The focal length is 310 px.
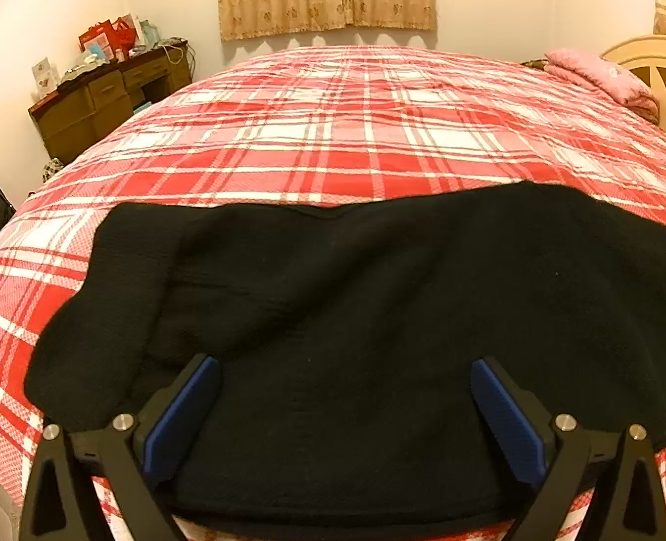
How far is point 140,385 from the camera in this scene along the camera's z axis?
0.091 m

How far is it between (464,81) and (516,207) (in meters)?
0.489

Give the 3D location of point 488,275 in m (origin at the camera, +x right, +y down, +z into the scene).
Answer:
(0.070, 0.002, 0.124)

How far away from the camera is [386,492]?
7.2cm

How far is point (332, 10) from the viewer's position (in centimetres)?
145.0

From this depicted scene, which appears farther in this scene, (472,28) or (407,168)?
(472,28)

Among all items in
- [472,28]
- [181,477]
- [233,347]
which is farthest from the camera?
[472,28]

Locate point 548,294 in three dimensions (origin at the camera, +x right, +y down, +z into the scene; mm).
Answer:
(99, 11, 114)

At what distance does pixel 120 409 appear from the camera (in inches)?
3.27

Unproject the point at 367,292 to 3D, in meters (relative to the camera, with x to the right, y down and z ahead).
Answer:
(0.014, 0.009, 0.121)

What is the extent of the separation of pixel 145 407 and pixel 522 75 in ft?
3.809

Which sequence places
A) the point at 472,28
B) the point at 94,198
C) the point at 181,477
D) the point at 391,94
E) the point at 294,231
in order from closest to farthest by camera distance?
the point at 181,477 → the point at 294,231 → the point at 94,198 → the point at 391,94 → the point at 472,28

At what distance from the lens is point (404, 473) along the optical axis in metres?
0.076

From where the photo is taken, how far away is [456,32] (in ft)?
4.993

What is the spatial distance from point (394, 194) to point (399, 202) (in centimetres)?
3.9

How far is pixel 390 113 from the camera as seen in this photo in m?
0.302

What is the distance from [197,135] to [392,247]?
0.254m

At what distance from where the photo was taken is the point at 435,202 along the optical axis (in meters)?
0.149

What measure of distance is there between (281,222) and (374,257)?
47 millimetres

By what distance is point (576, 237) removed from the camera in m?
0.134

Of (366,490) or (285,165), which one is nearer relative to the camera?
(366,490)

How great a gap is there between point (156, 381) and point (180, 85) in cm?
238.2
